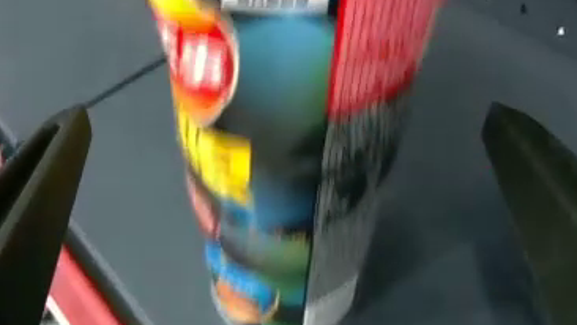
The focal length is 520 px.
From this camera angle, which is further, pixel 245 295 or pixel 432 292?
pixel 432 292

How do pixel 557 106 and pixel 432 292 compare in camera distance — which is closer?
pixel 432 292

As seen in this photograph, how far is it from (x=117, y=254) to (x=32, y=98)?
0.122m

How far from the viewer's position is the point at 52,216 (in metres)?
0.099

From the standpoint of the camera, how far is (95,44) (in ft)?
1.063

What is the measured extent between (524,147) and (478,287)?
148 mm

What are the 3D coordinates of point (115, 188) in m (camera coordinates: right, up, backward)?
(-0.088, -0.013, -0.259)

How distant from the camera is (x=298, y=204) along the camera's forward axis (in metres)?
0.124

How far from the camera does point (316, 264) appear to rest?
150 mm

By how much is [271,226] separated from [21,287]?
2.46 inches

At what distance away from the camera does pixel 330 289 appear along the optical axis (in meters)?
0.170

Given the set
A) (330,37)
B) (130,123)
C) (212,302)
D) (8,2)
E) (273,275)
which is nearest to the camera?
(330,37)

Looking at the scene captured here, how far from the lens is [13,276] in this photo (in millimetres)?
81

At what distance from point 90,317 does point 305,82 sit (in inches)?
7.19

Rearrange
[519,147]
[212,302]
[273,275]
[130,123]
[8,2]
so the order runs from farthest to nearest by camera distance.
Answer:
[8,2] → [130,123] → [212,302] → [273,275] → [519,147]

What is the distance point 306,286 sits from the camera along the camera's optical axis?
0.161 meters

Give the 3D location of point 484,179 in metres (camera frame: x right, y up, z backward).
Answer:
(0.100, -0.008, -0.274)

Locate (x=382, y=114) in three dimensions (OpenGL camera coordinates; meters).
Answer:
(0.020, 0.010, -0.110)

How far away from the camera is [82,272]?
232mm

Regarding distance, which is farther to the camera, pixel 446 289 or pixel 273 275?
pixel 446 289

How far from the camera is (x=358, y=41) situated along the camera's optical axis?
88mm
